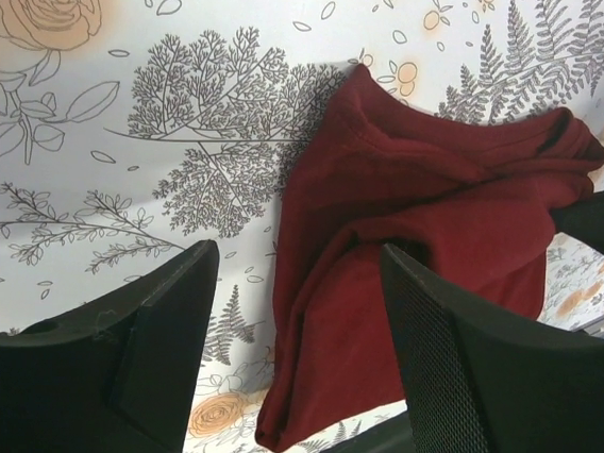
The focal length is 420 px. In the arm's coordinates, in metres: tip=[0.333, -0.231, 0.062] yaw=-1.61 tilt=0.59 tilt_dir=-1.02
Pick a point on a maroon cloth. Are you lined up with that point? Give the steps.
Maroon cloth: at (464, 193)
Spot straight below the gripper: (245, 193)
Gap right in the picture ≈ 0.118 m
Gap up in the picture ≈ -0.022 m
Picture right, in the arm's axes = (cos(yaw), sin(yaw)) = (cos(-1.61), sin(-1.61)) = (-0.039, -0.999)
Picture up, in the arm's axes = (-sin(yaw), cos(yaw)) = (0.999, -0.039)
Move = gap right × picture right + gap up × picture up = 0.118 × (-0.039, -0.999) + (-0.022) × (0.999, -0.039) = (-0.027, -0.117) m
Goal = tip + move = (0.333, -0.231) + (-0.027, -0.117) = (0.306, -0.348) m
Length of the move = √((-0.027)² + (-0.117)²) = 0.120 m
Lined up (within 0.02 m)? 0.120 ≥ 0.02, so no
